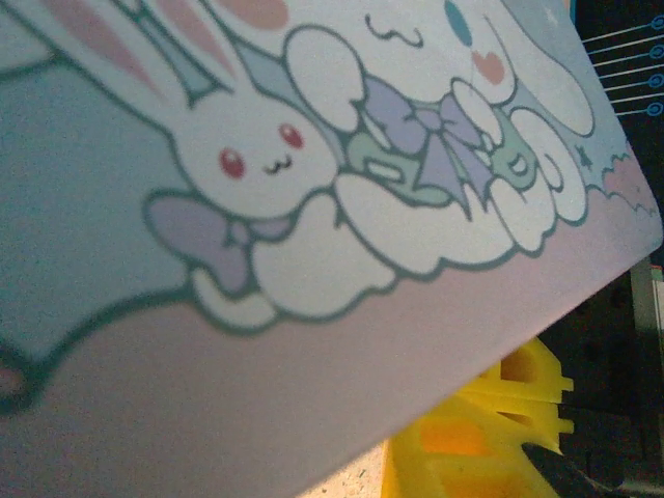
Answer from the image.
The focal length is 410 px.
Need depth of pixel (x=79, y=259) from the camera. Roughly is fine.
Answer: Approx. 0.03 m.
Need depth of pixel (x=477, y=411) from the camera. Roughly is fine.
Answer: Approx. 0.07 m.
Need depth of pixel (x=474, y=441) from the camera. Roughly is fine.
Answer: Approx. 0.06 m.
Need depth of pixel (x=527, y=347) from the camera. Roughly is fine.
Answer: Approx. 0.12 m.
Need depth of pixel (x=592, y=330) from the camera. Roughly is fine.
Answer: Approx. 0.12 m.
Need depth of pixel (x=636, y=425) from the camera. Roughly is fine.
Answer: Approx. 0.11 m.
